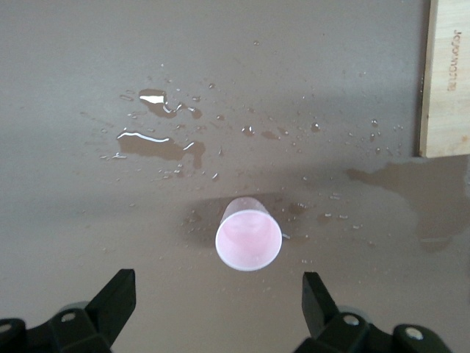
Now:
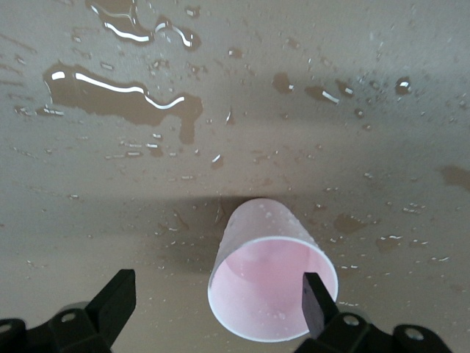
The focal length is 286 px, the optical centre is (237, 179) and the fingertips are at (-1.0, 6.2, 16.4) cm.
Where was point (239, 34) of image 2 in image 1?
[222, 108]
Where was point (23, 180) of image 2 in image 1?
[102, 197]
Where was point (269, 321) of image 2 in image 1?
[250, 261]
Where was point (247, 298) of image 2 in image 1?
[237, 252]
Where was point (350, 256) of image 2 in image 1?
[302, 229]
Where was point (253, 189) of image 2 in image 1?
[238, 192]
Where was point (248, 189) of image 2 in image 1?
[235, 192]
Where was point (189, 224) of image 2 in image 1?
[202, 217]
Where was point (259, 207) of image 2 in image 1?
[241, 201]
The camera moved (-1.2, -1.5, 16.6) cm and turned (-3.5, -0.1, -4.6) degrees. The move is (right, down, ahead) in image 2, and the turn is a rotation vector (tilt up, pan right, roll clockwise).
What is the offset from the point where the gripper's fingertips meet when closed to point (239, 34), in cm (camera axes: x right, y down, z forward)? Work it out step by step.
In image 1: (222, 108)
Lens distortion: small
Without the rotation = (222, 108) rotated by (3.5, 0.1, 4.6) degrees = (229, 88)
Parallax in y = 88 - 34 = 54 px
Pixels from centre = 88 - 179 = -91 px
Depth = (focal length * move down - pixels from centre * move ahead) / parallax = (286 * (-1.5) - (-91) * 16.6) / 54 = (-429 - (-1510.6)) / 54 = 1081.6 / 54 = 20.0 cm
Right of the camera = (x - centre x) * depth / focal length = (239 - 237) * 20.0 / 286 = 0.1 cm
Down from the camera = (y - centre y) * depth / focal length = (34 - 179) * 20.0 / 286 = -10.1 cm
From the fingertips = (right, down, depth) - fingertips = (0.1, -10.1, 20.0) - (-1.0, 6.2, 16.4) = (1.1, -16.3, 3.6) cm
Is that point where the fingertips would close? no
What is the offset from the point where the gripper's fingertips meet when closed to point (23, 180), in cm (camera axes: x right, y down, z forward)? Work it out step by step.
In image 1: (102, 197)
Lens distortion: small
Without the rotation = (102, 197) rotated by (3.5, 0.1, 4.6) degrees = (102, 169)
Parallax in x = 102 - 23 = 79 px
Pixels from centre = 102 - 237 = -135 px
Depth = (focal length * move right - pixels from centre * move ahead) / parallax = (286 * (-1.2) - (-135) * 16.6) / 79 = (-343.2 - (-2241)) / 79 = 1897.8 / 79 = 24.0 cm
Right of the camera ≈ -18.2 cm
Down from the camera ≈ 0.1 cm
From the fingertips = (right, down, depth) - fingertips = (-18.2, 0.1, 24.0) - (-1.0, 6.2, 16.4) = (-17.2, -6.1, 7.6) cm
Is that point where the fingertips would close? no
